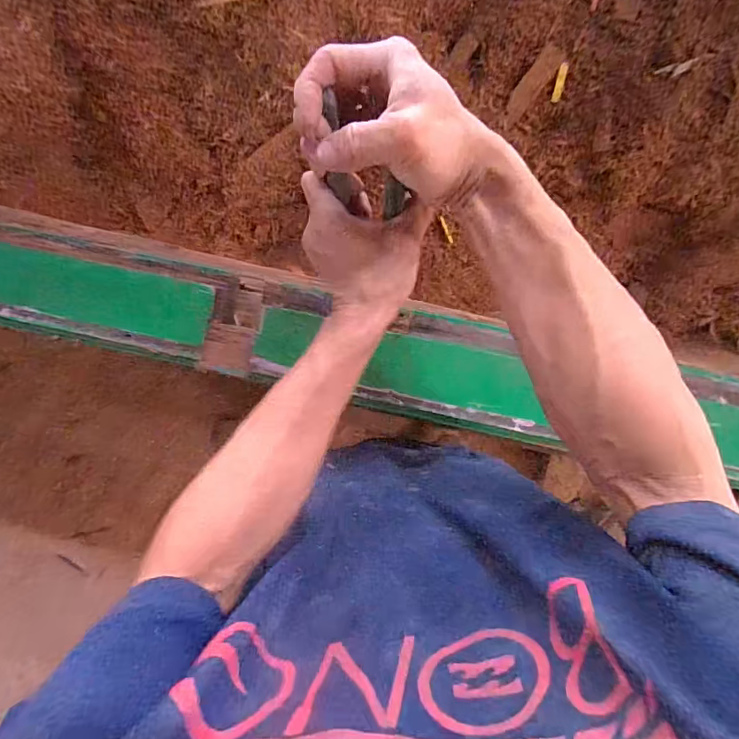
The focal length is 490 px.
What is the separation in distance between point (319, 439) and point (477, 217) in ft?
0.60

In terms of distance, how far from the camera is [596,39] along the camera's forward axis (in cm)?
75.6

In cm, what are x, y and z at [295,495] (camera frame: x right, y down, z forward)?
(-5.3, 9.0, 35.0)

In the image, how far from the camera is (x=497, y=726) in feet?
0.79

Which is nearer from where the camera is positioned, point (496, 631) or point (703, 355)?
point (496, 631)

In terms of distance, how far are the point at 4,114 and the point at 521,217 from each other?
36.71 inches

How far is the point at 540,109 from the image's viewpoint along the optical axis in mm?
822

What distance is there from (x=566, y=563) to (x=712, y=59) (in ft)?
2.64

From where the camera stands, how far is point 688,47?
724 millimetres

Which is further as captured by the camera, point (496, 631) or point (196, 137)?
point (196, 137)

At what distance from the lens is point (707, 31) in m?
0.71

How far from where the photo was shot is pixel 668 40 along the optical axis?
0.73 m

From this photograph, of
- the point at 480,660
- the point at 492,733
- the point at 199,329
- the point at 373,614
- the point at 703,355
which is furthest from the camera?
the point at 703,355

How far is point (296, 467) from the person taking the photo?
0.34 m

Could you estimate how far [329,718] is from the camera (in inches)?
9.64

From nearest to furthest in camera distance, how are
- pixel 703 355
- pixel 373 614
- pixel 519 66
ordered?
pixel 373 614 → pixel 519 66 → pixel 703 355

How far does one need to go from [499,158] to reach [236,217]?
662mm

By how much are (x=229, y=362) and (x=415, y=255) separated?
0.811 feet

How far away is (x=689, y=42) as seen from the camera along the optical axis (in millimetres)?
721

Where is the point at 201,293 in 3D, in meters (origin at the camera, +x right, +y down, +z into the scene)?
(-0.170, -0.077, 0.497)

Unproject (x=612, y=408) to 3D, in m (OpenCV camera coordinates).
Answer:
(0.142, 0.023, 0.290)

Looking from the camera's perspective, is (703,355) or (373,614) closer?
(373,614)

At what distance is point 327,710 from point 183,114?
0.87 m
